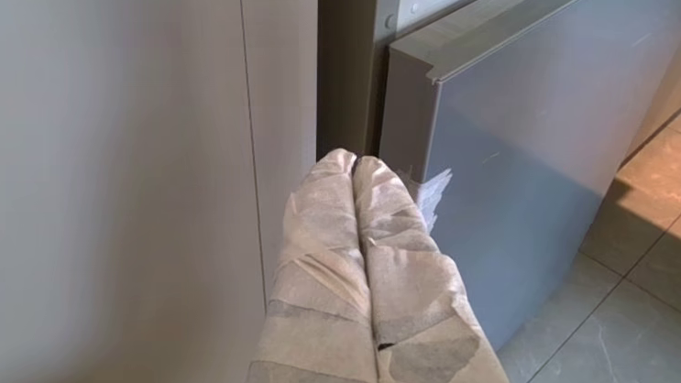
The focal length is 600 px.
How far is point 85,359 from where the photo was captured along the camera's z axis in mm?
430

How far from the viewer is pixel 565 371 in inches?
45.86

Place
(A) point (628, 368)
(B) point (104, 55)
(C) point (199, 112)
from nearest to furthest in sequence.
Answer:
(B) point (104, 55) < (C) point (199, 112) < (A) point (628, 368)

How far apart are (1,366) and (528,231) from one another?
65.8 centimetres

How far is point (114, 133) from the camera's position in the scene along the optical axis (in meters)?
0.344

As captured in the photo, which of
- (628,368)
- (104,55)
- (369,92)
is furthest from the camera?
(628,368)

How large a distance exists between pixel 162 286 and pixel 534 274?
2.352ft

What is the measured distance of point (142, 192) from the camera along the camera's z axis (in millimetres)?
385

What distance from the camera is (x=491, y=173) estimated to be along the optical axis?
600 mm

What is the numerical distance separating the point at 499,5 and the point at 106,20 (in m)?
0.339

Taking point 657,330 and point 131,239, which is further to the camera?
point 657,330

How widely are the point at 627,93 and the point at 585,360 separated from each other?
58.8 centimetres

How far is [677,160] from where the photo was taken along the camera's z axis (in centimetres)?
163.0

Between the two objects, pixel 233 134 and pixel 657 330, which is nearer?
pixel 233 134

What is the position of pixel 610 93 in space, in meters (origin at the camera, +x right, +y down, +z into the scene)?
(0.331, -0.121, 0.768)

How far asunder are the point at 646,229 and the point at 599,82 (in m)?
0.874

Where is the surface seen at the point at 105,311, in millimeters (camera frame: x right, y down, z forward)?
(-172, 88, 421)

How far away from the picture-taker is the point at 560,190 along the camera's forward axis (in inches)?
32.64

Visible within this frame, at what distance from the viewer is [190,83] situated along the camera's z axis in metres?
0.368

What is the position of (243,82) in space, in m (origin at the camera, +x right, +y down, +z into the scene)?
(-0.067, -0.073, 0.403)

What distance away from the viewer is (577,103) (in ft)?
2.258

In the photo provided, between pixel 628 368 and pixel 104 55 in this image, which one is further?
pixel 628 368

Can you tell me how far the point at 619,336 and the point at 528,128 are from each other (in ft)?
2.629
